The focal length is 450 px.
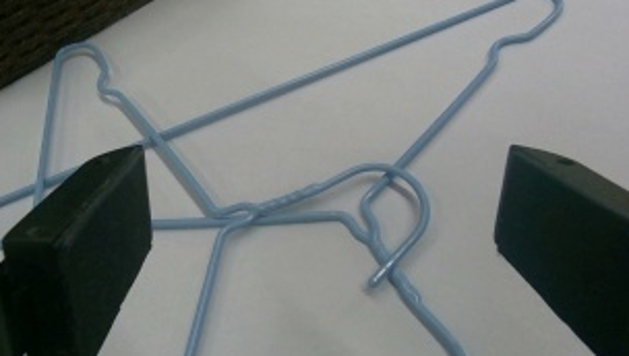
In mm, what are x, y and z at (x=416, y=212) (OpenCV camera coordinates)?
(49, 16, 222)

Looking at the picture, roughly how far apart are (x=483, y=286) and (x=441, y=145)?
7.8cm

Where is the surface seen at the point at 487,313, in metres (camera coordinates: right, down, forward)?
(0.070, 0.055, 0.191)

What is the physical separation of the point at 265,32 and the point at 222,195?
14.2cm

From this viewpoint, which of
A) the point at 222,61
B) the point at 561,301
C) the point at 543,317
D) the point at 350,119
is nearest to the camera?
the point at 561,301

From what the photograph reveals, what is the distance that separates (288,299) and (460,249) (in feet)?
0.262

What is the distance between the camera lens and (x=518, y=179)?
3.77 inches

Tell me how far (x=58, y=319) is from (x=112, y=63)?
30.0 cm

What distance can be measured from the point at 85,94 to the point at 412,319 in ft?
0.848

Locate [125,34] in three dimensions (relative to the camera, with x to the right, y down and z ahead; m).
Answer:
(-0.151, -0.115, 0.340)

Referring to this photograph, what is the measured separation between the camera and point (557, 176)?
8.6cm

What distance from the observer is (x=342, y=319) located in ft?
0.641

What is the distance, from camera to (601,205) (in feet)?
0.252

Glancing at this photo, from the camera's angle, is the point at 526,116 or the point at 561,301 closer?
the point at 561,301

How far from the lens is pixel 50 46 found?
12.75 inches

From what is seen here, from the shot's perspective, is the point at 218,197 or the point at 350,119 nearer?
the point at 218,197

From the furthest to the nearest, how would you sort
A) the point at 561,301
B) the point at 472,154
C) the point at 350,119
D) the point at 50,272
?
the point at 350,119 > the point at 472,154 > the point at 561,301 > the point at 50,272

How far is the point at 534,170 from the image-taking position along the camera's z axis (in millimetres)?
91

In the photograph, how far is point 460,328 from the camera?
0.618 feet

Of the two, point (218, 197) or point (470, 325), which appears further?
point (218, 197)

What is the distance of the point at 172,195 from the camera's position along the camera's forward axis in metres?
0.243

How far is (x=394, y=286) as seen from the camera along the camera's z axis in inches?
7.94

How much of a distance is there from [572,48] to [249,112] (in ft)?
0.650
